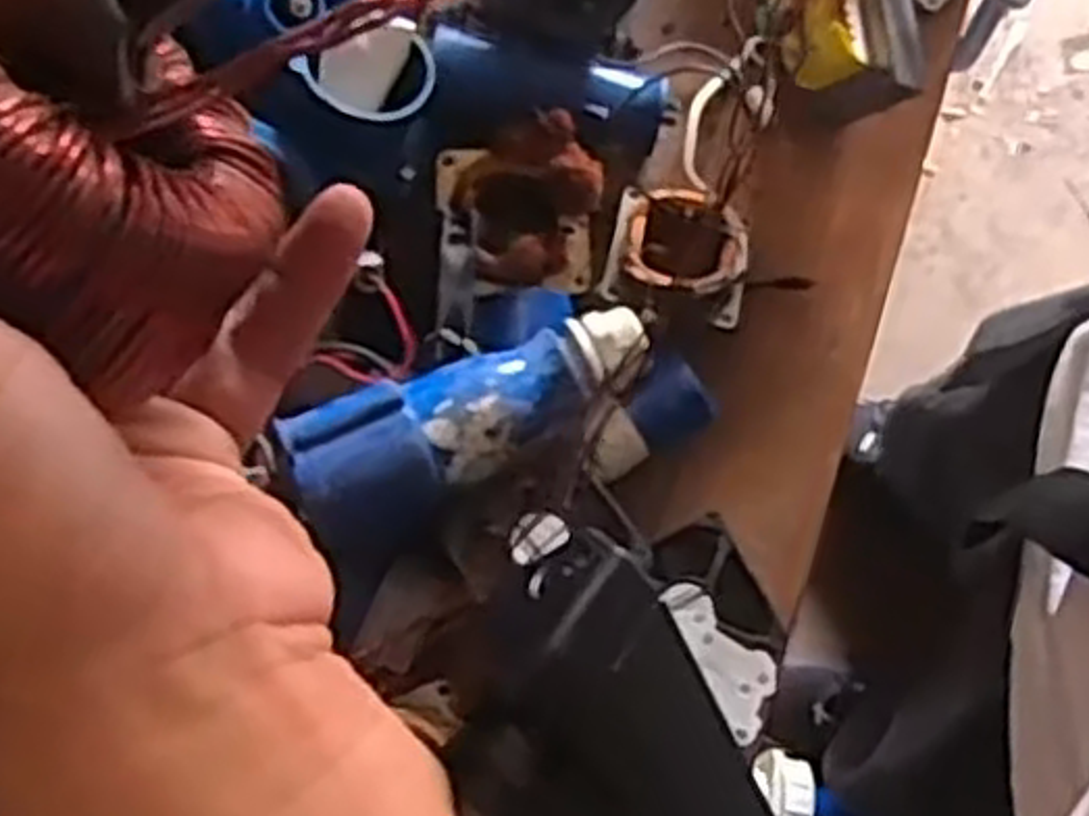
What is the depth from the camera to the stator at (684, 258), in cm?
75.3
